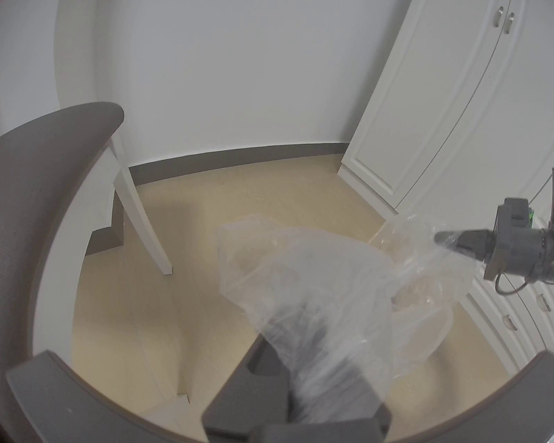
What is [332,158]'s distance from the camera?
1.144m

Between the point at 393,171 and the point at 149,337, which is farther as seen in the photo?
the point at 393,171

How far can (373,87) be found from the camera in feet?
2.808

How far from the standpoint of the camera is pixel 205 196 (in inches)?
27.39

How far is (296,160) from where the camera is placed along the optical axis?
1.021m

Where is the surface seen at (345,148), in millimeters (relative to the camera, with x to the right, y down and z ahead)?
(503, -536, 1210)

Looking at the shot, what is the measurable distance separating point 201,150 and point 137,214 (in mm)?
510

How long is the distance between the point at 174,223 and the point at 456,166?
105.6 cm

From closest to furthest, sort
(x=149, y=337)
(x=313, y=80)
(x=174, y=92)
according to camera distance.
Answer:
(x=149, y=337)
(x=174, y=92)
(x=313, y=80)

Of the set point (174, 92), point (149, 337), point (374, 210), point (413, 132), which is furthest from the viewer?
point (374, 210)

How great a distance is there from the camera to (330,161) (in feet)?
3.638

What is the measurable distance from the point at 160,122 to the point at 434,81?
1.038 meters

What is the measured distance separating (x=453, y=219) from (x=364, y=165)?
1.616 ft

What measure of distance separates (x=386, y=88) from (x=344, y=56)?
0.270 metres

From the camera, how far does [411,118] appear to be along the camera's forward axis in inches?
21.85

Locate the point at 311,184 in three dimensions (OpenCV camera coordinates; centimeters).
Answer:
(17.3, -18.6, 89.3)

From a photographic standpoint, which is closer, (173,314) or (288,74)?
(173,314)

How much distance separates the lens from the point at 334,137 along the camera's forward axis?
1.065m

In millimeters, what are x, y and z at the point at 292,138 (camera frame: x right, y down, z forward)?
(81, -446, 917)

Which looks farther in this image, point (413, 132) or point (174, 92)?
point (413, 132)

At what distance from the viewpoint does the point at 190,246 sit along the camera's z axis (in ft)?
1.796

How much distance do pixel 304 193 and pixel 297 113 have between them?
0.406 metres

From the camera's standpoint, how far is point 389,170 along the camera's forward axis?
2.376 feet
